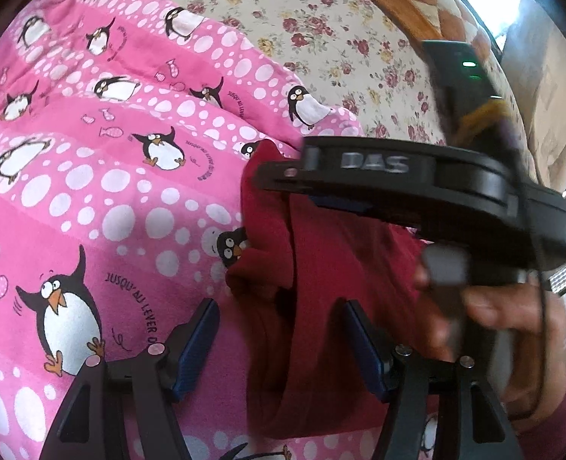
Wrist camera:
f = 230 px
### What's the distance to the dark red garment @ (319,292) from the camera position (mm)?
122 mm

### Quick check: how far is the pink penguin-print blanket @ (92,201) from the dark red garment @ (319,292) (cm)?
13.9 cm

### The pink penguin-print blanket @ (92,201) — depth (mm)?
98 mm

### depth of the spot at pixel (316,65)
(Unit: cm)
25.2 cm

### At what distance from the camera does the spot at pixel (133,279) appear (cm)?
9.3 cm

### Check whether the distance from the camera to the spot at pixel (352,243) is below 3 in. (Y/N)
N

